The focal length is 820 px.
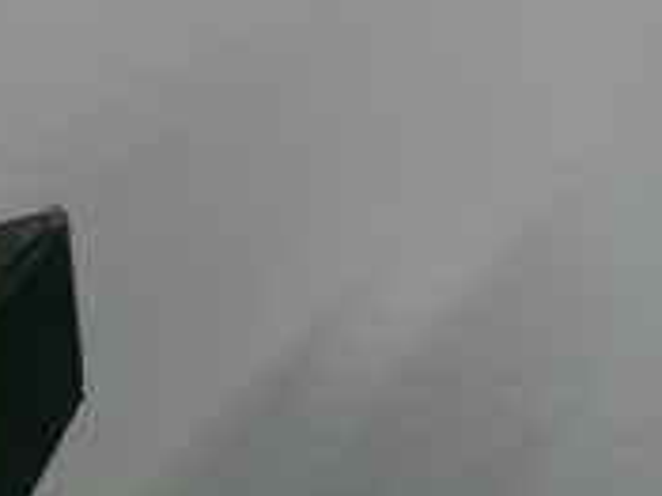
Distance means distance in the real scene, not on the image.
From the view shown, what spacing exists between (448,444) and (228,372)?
3.9 cm

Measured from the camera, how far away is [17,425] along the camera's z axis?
8.1cm

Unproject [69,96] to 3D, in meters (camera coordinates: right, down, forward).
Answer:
(-0.055, -0.032, 0.172)

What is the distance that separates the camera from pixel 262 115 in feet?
0.542

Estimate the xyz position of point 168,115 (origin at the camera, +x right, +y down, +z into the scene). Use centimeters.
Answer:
(-3.3, -2.7, 16.7)

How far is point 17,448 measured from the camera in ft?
0.268

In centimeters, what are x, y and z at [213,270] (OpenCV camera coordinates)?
(-2.2, 0.4, 15.1)

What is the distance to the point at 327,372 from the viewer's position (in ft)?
0.462

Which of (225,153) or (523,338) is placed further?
(225,153)

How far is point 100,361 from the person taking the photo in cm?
14.5

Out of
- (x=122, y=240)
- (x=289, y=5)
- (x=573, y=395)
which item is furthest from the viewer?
(x=289, y=5)

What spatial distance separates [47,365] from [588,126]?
111 mm

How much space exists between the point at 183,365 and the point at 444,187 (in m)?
0.057

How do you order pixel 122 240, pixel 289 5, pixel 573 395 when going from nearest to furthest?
pixel 573 395 → pixel 122 240 → pixel 289 5

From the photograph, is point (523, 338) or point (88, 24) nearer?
point (523, 338)

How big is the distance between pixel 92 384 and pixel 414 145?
0.074 meters

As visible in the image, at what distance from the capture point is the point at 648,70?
0.529 feet

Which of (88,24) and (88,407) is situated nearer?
(88,407)

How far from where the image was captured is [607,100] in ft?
0.522

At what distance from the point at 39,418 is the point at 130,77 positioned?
0.103m

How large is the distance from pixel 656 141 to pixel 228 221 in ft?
0.269

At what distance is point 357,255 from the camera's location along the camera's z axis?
0.150 metres

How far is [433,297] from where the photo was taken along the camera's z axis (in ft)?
0.475
